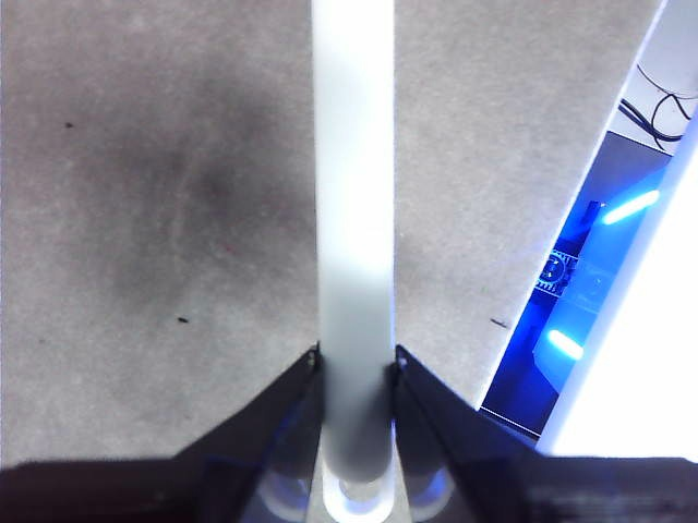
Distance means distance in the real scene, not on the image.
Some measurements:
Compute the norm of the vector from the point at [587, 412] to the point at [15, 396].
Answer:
0.293 m.
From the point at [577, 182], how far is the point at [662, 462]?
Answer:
0.201 m.
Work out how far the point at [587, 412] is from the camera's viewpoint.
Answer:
0.238 m.
